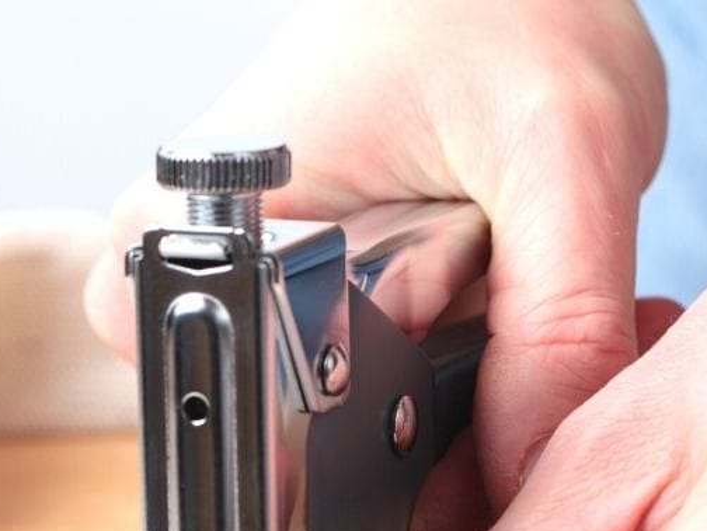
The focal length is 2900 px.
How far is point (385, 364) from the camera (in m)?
0.453
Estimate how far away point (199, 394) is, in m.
0.407
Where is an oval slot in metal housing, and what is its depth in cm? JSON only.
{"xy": [201, 492], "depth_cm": 41.1}
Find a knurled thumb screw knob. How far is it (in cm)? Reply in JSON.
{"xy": [225, 179], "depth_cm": 40.2}
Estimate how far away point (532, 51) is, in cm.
55.8
